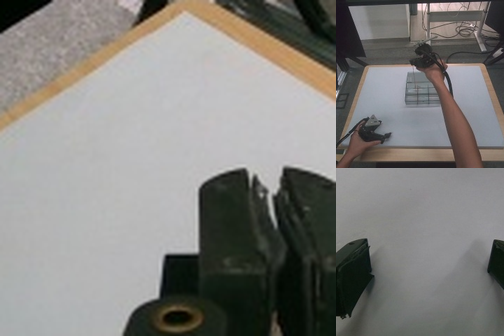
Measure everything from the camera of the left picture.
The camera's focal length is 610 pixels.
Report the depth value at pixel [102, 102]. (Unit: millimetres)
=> Somewhere near 481 millimetres.
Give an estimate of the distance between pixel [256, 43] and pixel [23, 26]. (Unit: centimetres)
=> roughly 126 centimetres
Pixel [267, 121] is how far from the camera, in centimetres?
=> Its depth is about 45 centimetres.
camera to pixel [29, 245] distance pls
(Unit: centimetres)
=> Depth: 41 centimetres.
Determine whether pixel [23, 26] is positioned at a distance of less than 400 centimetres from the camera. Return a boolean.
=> true
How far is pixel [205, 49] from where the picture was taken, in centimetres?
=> Around 51 centimetres.
